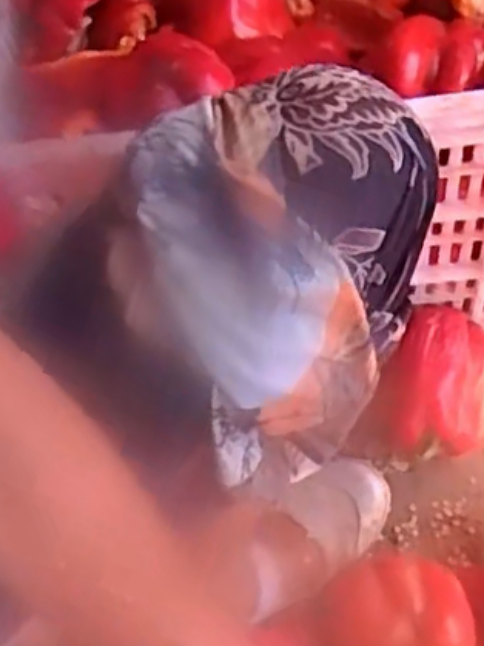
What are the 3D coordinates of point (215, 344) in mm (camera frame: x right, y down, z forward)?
(-12, 10, 427)

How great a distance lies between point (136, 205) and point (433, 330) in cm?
36.7

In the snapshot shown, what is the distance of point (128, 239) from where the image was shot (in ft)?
1.431

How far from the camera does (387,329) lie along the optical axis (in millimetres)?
493

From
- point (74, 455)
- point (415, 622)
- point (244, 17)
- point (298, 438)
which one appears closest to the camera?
point (74, 455)

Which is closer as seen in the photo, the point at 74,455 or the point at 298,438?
the point at 74,455

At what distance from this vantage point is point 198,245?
42.0 centimetres

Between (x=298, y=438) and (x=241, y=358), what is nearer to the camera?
(x=241, y=358)

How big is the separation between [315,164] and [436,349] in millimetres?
340

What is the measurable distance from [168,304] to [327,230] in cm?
8.1

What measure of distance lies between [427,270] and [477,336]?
7.9 cm

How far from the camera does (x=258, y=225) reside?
1.372 ft

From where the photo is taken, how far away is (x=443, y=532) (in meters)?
0.739

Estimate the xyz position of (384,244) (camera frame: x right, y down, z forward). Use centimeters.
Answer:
(6.9, -3.8, 44.1)

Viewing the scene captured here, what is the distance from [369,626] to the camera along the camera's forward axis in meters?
0.617

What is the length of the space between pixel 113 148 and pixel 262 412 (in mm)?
192

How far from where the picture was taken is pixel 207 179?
421mm

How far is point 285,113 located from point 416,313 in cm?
35.3

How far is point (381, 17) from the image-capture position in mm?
712

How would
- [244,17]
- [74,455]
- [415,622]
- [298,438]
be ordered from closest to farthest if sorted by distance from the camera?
1. [74,455]
2. [298,438]
3. [415,622]
4. [244,17]

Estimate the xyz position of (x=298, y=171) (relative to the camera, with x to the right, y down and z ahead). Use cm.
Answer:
(2.6, -7.0, 42.2)

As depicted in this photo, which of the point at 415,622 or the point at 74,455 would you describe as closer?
the point at 74,455

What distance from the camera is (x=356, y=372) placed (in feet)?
1.512
